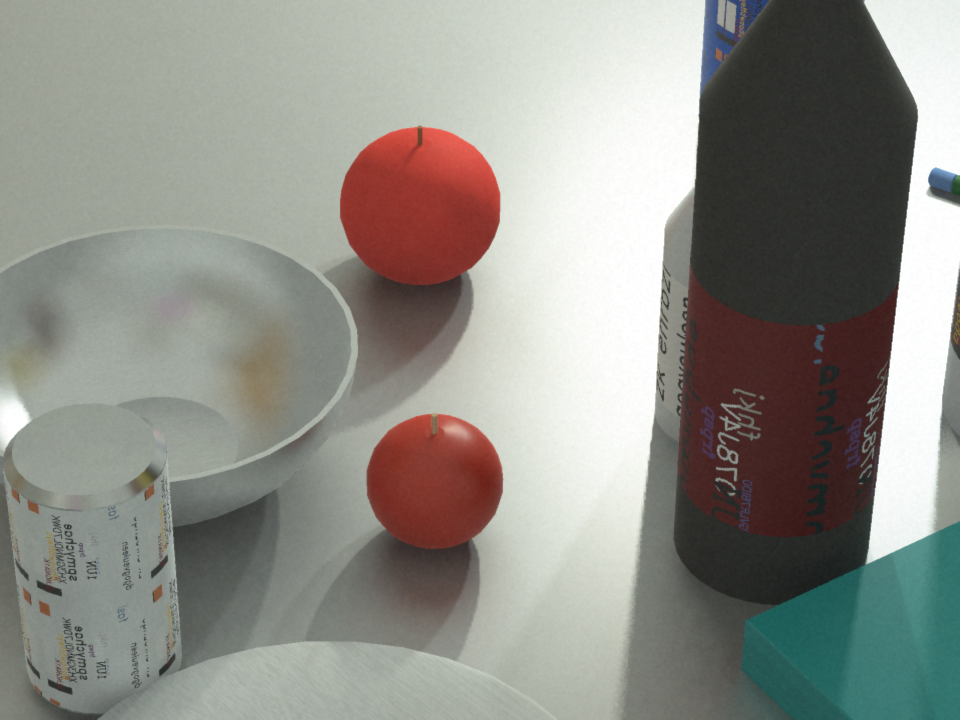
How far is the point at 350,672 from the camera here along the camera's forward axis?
50.30 inches

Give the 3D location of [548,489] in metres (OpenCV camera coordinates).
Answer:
(0.032, 0.060, 1.392)

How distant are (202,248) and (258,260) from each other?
0.029 meters

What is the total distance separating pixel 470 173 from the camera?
1.478 m

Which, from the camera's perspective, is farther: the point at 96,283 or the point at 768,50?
the point at 96,283

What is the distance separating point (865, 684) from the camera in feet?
4.098

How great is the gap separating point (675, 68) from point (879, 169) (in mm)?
486

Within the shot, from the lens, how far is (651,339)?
1.481 m

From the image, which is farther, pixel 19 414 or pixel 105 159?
pixel 105 159

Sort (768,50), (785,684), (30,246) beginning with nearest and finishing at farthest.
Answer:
(768,50) → (785,684) → (30,246)

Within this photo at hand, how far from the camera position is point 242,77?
1663mm

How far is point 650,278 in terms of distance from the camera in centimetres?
152.0

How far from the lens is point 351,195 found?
148.3cm

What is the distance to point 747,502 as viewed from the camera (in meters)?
1.299

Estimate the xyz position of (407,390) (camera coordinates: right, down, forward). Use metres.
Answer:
(-0.035, 0.015, 1.448)

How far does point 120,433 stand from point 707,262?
9.85 inches

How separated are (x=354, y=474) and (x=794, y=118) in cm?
31.7
